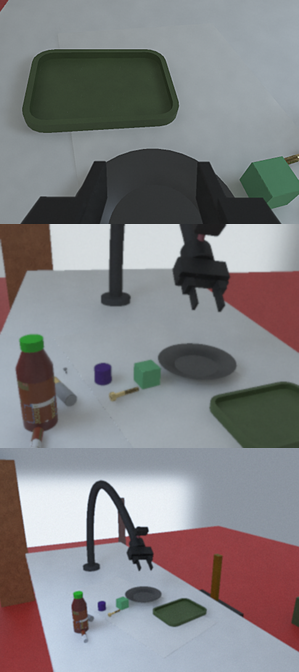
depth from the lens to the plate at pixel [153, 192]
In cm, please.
25.9
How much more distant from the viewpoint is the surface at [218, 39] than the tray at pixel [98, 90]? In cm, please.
11.4
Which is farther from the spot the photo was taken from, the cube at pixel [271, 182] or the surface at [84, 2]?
surface at [84, 2]
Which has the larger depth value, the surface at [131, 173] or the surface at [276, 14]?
surface at [276, 14]
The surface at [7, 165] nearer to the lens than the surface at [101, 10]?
Yes
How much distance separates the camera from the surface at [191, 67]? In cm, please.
39.7
